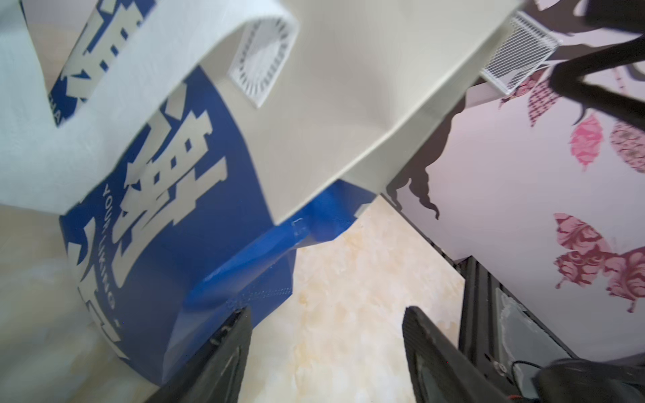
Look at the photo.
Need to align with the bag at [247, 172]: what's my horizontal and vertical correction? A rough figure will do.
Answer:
left: 2 centimetres / up: 6 centimetres
